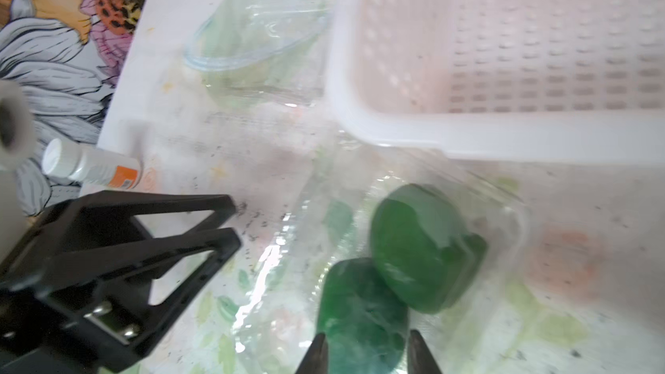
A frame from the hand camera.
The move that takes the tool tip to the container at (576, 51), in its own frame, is 0.144 m to the right, 0.085 m up and 0.142 m forward.
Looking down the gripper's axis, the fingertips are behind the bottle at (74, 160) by 0.222 m.
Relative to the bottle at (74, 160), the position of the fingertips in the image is lower.
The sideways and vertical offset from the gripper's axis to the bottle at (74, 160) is 0.336 m to the left and 0.021 m down.
